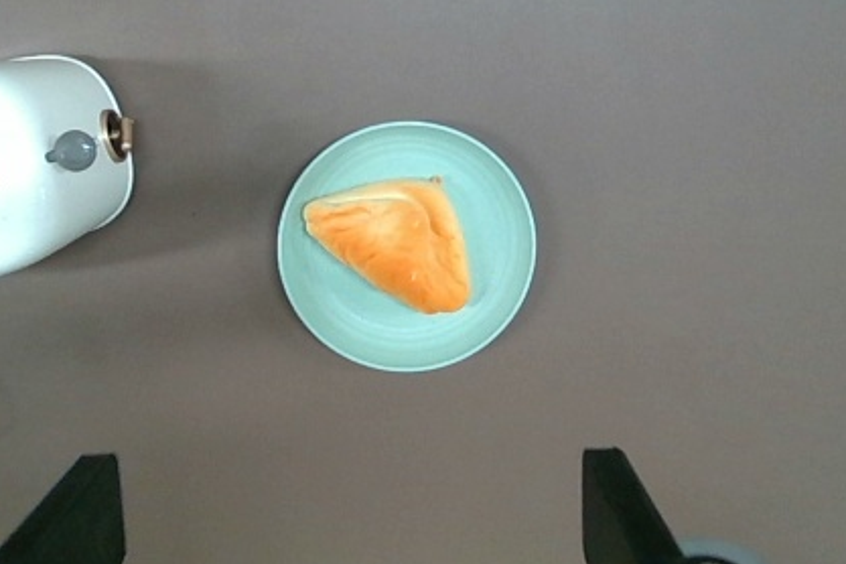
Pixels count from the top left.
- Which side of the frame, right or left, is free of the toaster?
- right
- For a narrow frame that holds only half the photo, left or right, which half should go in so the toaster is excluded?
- right
